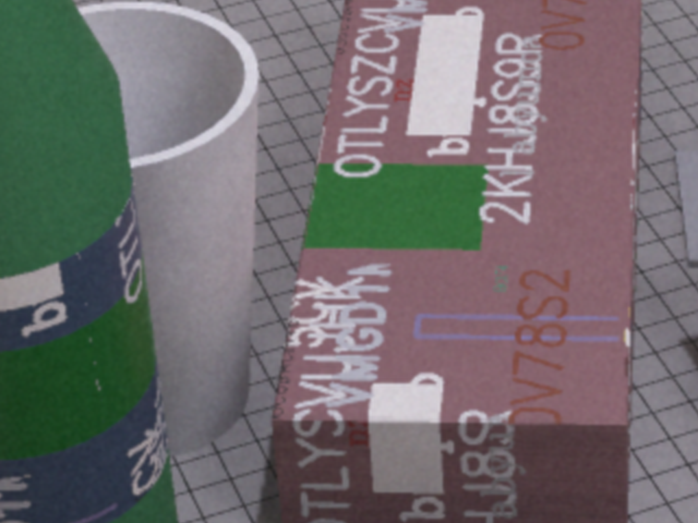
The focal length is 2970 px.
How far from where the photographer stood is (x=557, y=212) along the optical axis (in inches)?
29.06

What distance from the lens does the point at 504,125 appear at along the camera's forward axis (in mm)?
768

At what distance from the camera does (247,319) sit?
0.728 metres

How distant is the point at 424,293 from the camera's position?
71.7cm

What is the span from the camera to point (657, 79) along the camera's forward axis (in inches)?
33.30

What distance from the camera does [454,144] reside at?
76.3 centimetres

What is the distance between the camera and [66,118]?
1.962 feet

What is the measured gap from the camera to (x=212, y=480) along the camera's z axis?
72.6 centimetres
